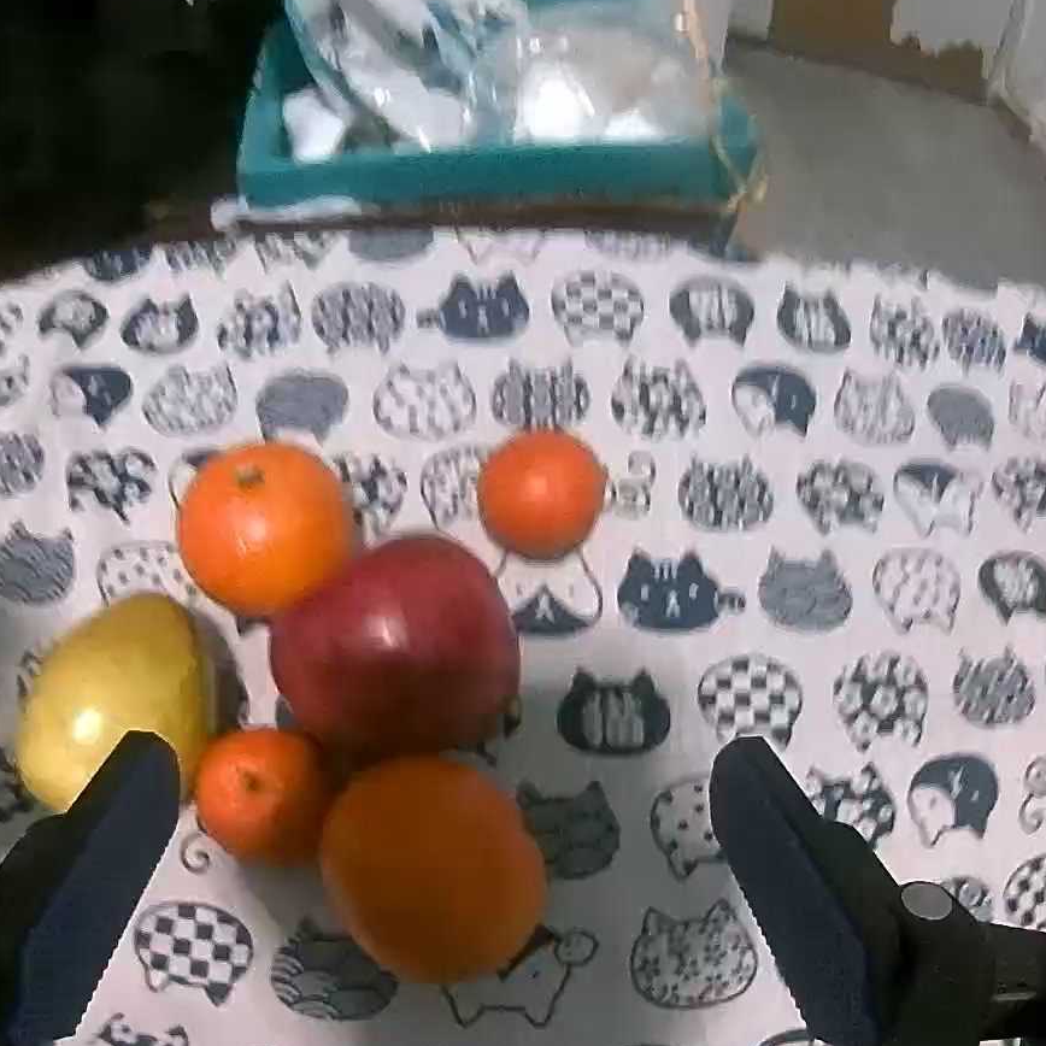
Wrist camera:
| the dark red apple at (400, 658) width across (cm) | 6.9 |
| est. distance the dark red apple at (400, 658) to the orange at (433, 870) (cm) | 5.7 |
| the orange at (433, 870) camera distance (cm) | 17.1 |
